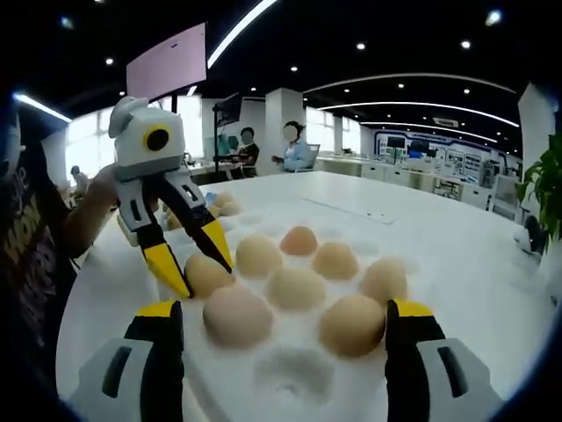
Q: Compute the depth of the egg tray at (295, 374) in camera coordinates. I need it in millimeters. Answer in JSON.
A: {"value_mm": 75}
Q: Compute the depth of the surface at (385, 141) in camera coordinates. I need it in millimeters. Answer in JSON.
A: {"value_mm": 5784}
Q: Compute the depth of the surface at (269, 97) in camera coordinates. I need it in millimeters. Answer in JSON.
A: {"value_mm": 4063}
